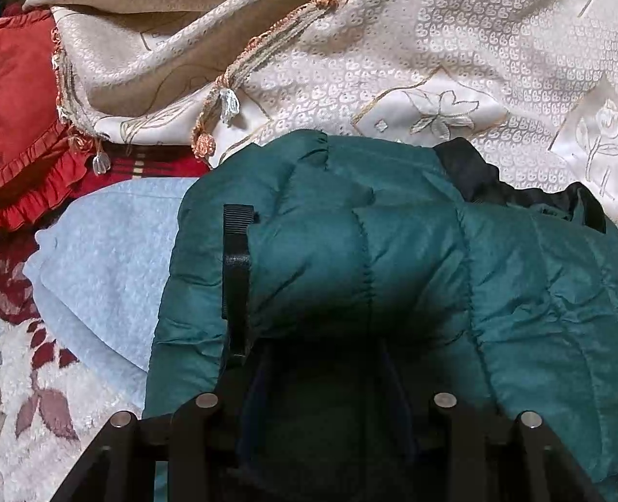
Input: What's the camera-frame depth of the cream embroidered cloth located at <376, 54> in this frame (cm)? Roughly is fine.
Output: Roughly 22 cm.
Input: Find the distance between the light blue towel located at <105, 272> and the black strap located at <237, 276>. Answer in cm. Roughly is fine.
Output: Roughly 17 cm.
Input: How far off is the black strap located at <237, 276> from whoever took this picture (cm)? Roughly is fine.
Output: Roughly 10 cm.
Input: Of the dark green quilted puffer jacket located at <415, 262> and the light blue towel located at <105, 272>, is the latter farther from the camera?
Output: Yes.
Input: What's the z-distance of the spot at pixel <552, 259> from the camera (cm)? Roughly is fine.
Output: Roughly 12 cm.
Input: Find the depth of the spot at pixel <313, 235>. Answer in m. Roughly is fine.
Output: Roughly 0.11 m.
